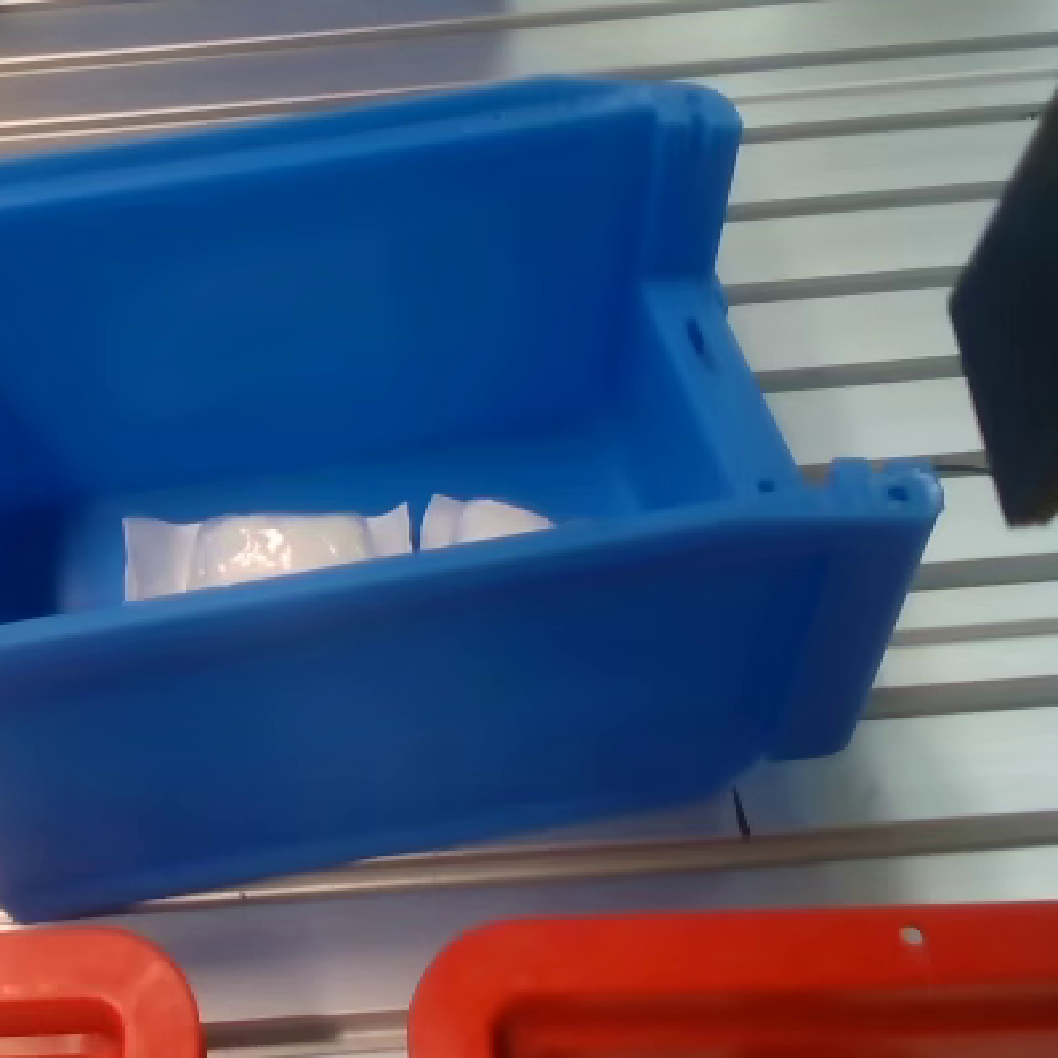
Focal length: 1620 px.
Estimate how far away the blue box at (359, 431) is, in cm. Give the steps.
True size ≈ 18.8 cm
Edges: (312, 117), (421, 845)
Apparent size = √((421 - 312)² + (845 - 117)²) = 736 px
Depth = focal length · true size / apparent size = 1620 · 18.8 / 736 = 41.4 cm
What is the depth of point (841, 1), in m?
0.64
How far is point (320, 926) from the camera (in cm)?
40.9
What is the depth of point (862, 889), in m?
0.41
